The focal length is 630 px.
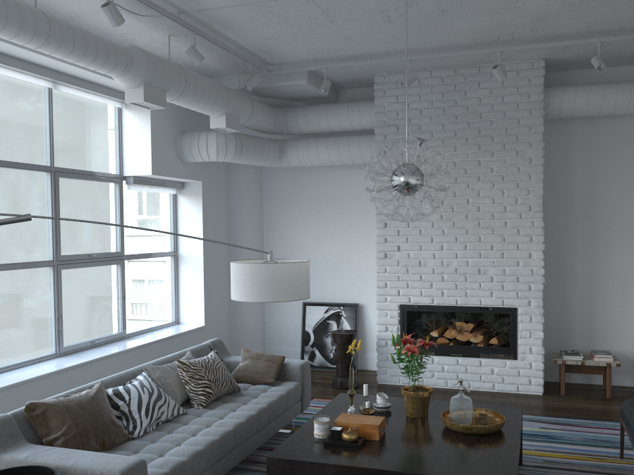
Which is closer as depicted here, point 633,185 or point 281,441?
point 281,441

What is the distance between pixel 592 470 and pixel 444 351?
7.50 ft

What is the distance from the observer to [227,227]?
736 centimetres

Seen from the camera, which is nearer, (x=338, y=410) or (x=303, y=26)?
(x=338, y=410)

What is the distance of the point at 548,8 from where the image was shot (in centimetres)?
455

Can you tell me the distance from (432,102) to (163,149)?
2699 mm

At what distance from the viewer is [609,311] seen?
630cm

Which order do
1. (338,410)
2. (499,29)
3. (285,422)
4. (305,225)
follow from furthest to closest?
(305,225)
(499,29)
(285,422)
(338,410)

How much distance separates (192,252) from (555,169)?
396cm

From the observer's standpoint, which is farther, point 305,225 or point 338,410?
point 305,225

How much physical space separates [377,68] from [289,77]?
88 centimetres

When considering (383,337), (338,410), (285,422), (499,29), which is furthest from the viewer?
(383,337)

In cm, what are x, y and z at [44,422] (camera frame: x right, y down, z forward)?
(-147, 100, 338)

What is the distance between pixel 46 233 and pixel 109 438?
69.1ft

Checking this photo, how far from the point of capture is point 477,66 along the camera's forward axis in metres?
6.11

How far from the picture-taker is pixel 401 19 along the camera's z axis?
478 cm

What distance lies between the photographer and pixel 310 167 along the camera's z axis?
734 cm

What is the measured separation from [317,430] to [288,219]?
404 centimetres

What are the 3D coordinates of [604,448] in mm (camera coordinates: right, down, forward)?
(2097, 1539, 4489)

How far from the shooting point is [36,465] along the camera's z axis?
296 centimetres

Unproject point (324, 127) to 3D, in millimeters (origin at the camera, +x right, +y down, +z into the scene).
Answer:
(85, -1199, 6821)

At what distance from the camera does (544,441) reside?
4660mm

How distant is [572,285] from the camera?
6.41 m
